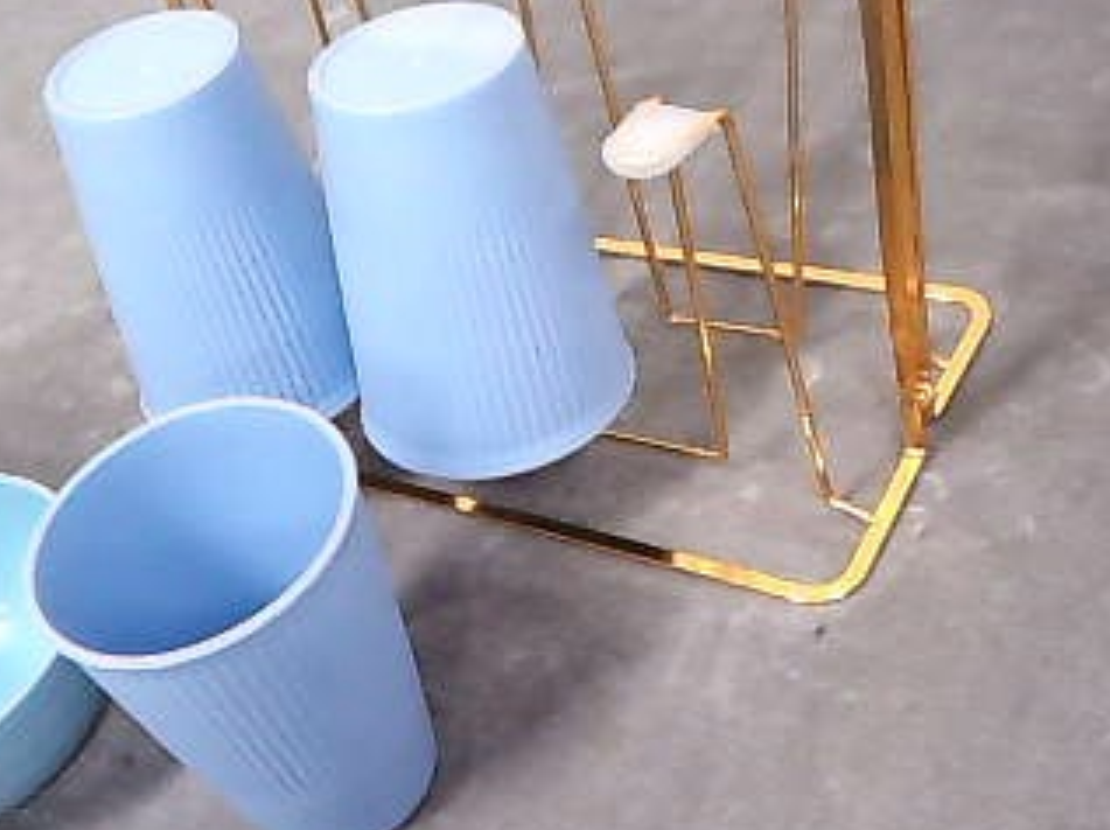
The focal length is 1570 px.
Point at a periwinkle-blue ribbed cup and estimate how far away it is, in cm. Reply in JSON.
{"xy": [211, 572], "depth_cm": 40.5}
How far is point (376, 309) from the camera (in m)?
0.42
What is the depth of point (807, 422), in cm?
46.2
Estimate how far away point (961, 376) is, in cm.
47.3
